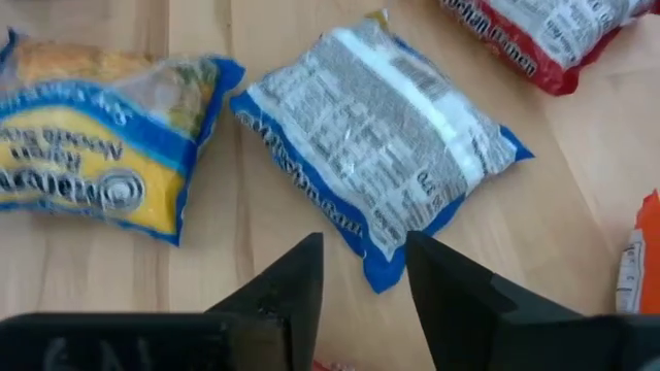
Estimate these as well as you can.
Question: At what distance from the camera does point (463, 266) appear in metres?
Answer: 0.077 m

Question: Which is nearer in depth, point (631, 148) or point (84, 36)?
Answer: point (631, 148)

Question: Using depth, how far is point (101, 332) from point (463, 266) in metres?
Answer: 0.070 m

